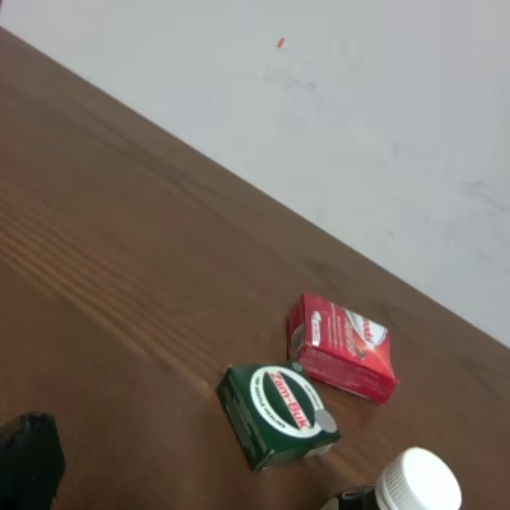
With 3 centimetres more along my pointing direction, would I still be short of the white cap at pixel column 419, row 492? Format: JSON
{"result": true}
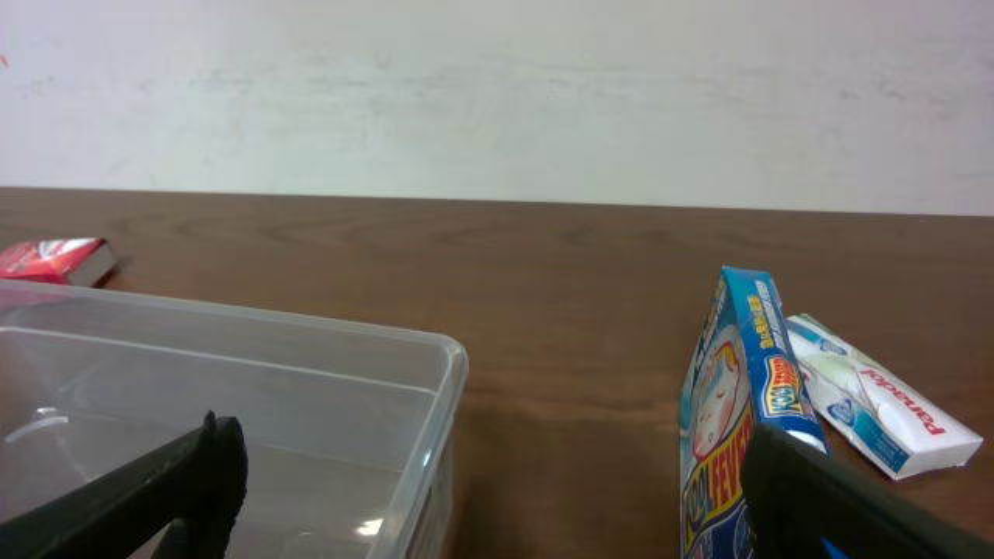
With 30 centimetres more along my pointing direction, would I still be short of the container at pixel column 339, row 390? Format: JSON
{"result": false}
